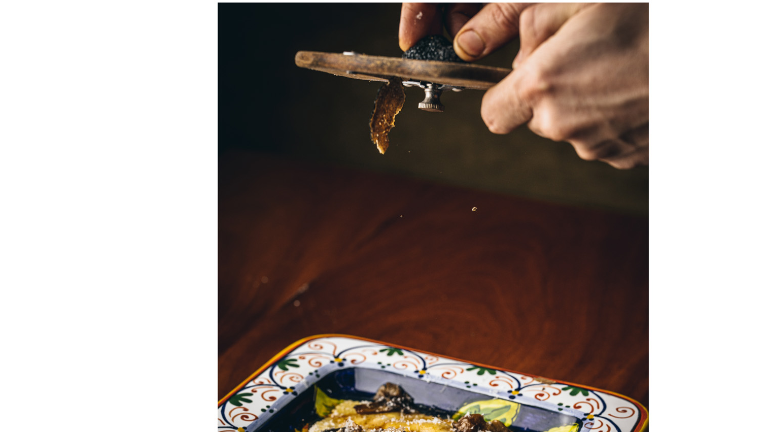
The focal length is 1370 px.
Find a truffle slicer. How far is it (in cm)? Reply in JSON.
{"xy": [406, 72], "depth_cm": 82.5}
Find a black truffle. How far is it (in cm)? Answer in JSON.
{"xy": [433, 50], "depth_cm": 84.9}
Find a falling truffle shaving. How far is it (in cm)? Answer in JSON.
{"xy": [386, 112], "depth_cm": 87.8}
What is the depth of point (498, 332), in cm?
116.9
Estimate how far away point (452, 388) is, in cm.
103.6
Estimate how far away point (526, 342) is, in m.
1.15
